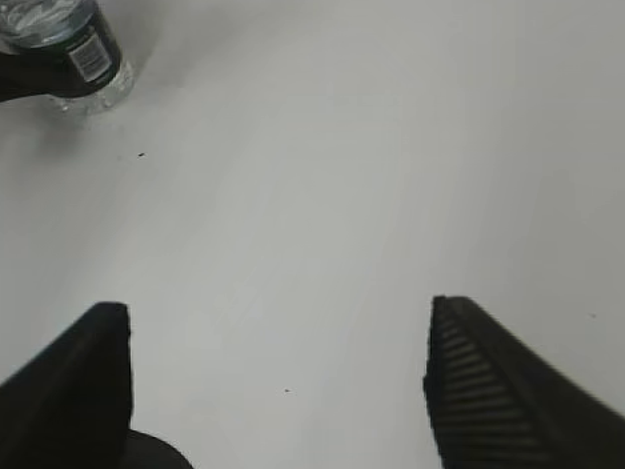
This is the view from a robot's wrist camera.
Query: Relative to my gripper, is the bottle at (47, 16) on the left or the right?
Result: Left.
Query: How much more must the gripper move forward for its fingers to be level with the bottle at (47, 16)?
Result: 0.293 m.
